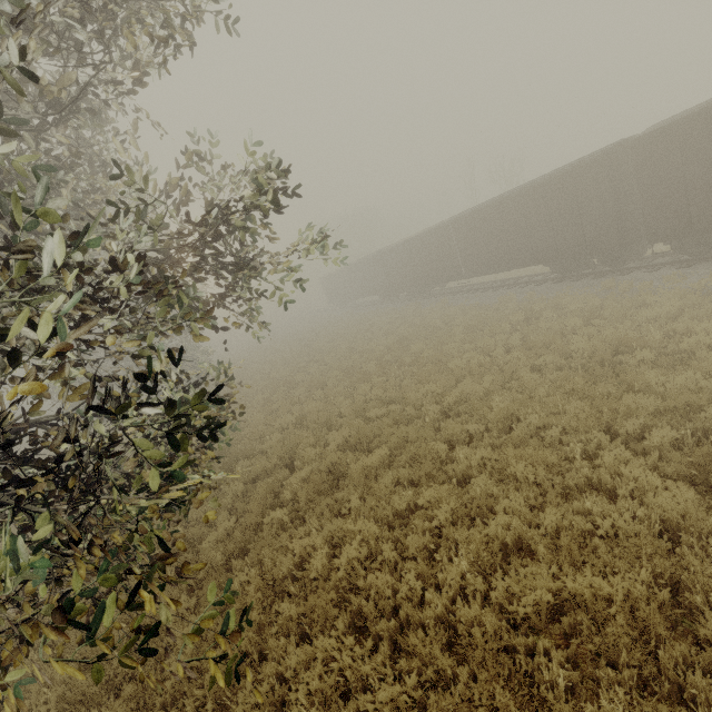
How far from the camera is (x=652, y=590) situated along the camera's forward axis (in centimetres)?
380

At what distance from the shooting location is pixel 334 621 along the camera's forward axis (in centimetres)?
502

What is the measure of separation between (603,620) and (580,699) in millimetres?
856

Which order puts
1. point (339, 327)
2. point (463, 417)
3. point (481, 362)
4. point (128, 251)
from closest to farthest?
point (128, 251) → point (463, 417) → point (481, 362) → point (339, 327)

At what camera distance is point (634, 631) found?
3.58 m

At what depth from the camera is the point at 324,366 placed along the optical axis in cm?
1927

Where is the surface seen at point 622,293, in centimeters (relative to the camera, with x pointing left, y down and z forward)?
(-1000, -236, 1336)

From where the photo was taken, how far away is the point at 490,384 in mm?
10188

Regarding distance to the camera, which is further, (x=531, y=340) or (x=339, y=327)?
(x=339, y=327)

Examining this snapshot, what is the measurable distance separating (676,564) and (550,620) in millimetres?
1545

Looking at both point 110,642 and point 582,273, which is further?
point 582,273

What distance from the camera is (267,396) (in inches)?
712

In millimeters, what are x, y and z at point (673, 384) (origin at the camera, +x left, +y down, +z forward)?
(-6137, 548, 6879)

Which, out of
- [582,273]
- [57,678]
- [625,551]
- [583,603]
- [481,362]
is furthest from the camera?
[582,273]

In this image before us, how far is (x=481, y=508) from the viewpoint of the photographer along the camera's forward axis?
20.6 ft

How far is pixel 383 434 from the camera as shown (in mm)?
9320

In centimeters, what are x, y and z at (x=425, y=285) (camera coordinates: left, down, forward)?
(-521, -529, 2666)

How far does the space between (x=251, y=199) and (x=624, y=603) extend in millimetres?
6322

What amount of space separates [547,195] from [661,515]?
14921 mm

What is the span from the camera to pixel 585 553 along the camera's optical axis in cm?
430

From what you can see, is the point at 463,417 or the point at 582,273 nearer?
the point at 463,417

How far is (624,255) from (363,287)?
24.4 m
